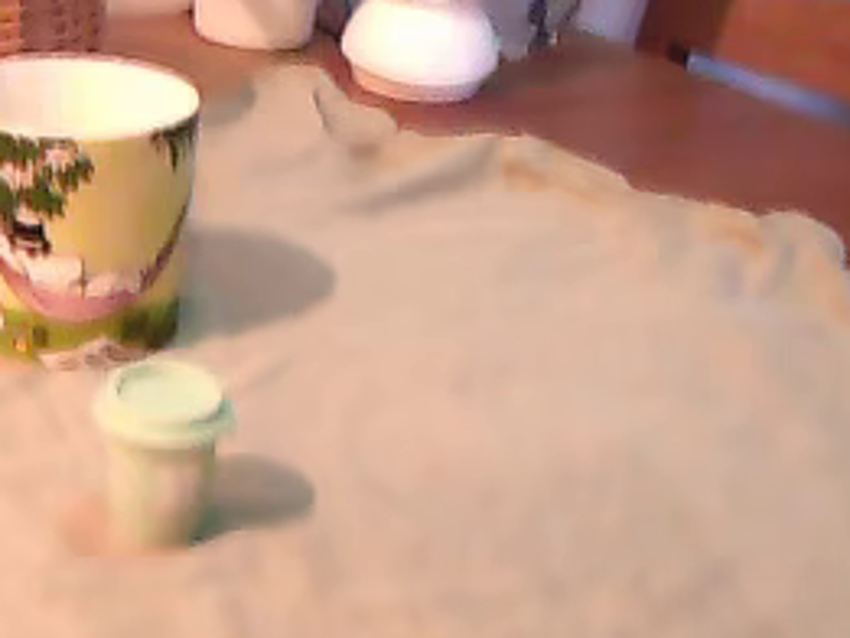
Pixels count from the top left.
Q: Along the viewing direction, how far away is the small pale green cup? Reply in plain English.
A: The distance between the lens and the small pale green cup is 36.9 cm.
